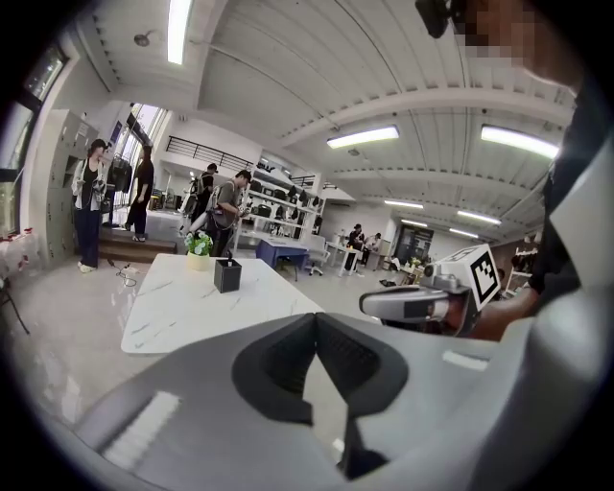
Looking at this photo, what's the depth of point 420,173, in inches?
approx. 97.5 inches
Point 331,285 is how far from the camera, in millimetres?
approx. 3005 millimetres
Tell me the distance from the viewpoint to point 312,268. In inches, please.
approx. 134.4 inches
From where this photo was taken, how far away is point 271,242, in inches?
approx. 94.1 inches
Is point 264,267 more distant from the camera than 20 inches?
yes
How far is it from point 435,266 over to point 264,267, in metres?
approx. 0.942 metres
